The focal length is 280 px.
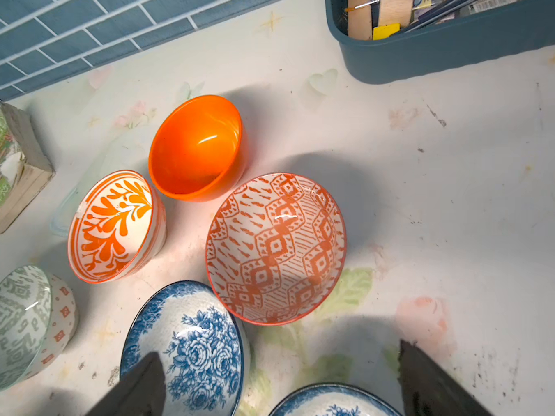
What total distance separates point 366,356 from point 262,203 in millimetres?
150

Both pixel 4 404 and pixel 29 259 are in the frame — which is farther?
pixel 29 259

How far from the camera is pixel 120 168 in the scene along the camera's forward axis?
402 millimetres

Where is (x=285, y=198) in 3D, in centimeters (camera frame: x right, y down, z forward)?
(0.8, -0.9, 26.2)

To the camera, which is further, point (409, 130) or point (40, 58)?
point (40, 58)

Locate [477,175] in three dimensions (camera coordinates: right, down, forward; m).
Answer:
(0.173, -0.026, 0.242)

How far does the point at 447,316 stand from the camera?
0.720ft

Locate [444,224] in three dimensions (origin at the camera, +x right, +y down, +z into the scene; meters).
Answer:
(0.143, 0.013, 0.239)

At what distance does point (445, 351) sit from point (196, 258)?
244 millimetres

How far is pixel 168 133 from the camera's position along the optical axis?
31.0 cm

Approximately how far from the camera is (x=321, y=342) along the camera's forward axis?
24.3 centimetres

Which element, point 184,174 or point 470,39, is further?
point 184,174

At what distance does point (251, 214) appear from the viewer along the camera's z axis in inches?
10.56

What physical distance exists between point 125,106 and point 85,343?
324mm

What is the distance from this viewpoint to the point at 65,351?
33.5 centimetres

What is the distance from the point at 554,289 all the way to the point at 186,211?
1.124ft

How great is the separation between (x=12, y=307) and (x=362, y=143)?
44.4 centimetres

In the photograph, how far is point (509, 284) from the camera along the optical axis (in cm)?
21.3

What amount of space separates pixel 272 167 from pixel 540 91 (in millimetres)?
253

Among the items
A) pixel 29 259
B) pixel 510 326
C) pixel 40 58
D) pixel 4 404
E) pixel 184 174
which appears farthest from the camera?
pixel 40 58

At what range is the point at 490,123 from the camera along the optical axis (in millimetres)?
251

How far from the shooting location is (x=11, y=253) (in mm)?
429

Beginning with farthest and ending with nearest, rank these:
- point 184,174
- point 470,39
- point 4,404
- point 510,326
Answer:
point 4,404
point 184,174
point 470,39
point 510,326
